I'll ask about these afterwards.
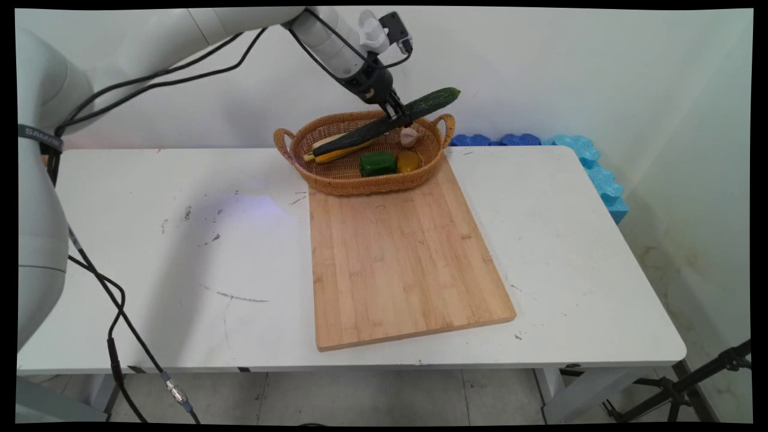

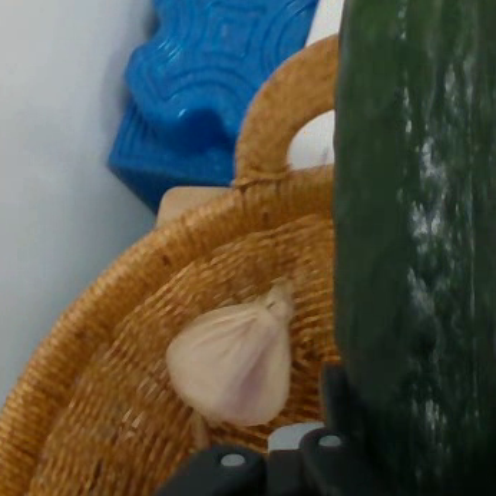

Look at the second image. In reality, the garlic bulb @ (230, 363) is 48 millimetres wide.
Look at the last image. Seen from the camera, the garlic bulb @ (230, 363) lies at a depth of 320 millimetres.
